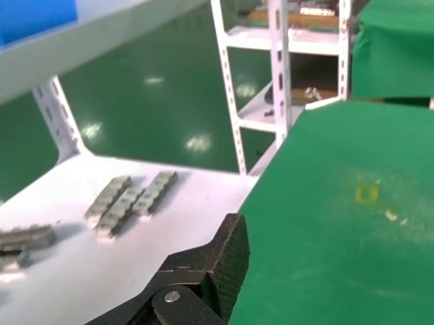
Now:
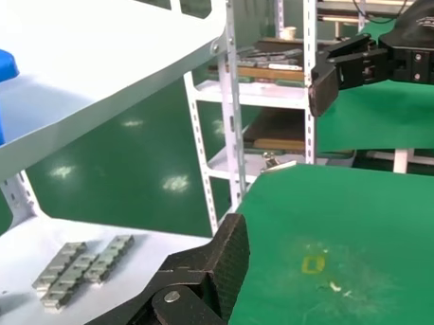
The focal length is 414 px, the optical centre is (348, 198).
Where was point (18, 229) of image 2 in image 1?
[64, 166]
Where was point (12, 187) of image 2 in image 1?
[57, 122]
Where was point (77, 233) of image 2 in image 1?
[121, 169]
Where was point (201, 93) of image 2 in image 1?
[232, 39]
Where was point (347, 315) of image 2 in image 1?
[405, 243]
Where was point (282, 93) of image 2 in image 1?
[315, 38]
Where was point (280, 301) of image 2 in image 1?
[335, 228]
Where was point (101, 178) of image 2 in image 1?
[132, 129]
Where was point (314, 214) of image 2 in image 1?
[362, 147]
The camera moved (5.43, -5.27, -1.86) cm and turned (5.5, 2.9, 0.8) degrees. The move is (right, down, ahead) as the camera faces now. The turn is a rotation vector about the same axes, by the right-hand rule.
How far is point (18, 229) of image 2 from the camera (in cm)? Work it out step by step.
Match in image 1: (64, 166)
Lens distortion: too large to triangulate
Depth ≈ 99.8 cm
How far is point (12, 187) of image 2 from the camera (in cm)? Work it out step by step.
Match in image 1: (57, 122)
Lens distortion: too large to triangulate
Depth ≈ 100.8 cm
